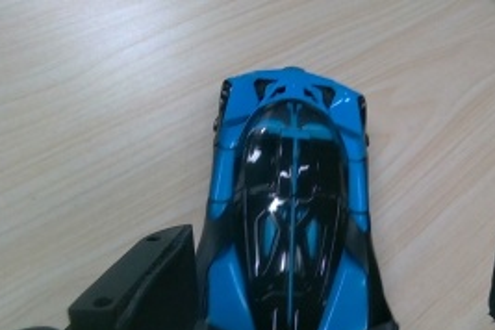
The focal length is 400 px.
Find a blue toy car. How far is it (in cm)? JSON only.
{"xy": [297, 325], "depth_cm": 12.7}
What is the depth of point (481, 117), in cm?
22.7
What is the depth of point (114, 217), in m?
0.166
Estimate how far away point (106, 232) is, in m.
0.163
